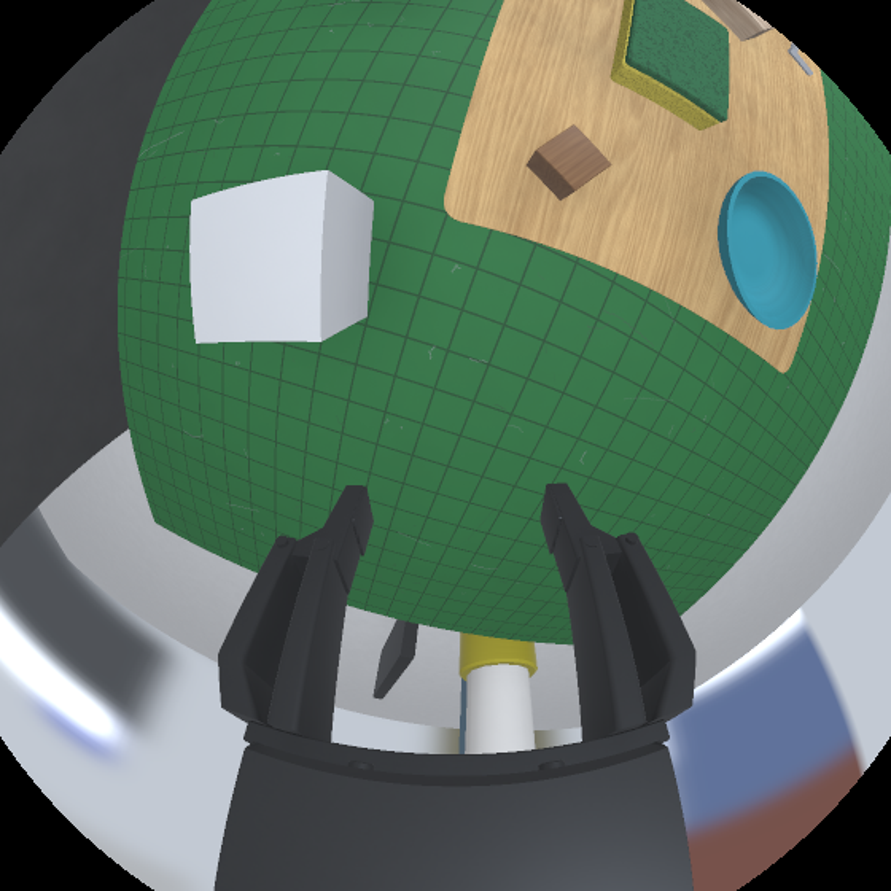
Measured from the fingertips, the cube at [280, 260] is 4 in away.
To point right at the cube at [567, 163], the image-frame shift for the gripper is up.
The sideways and vertical offset from the gripper's axis to the bowl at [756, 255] is 7 in right and 5 in up.
Measured left/right from the fingertips, pixel [688, 424] sits 6 in right.
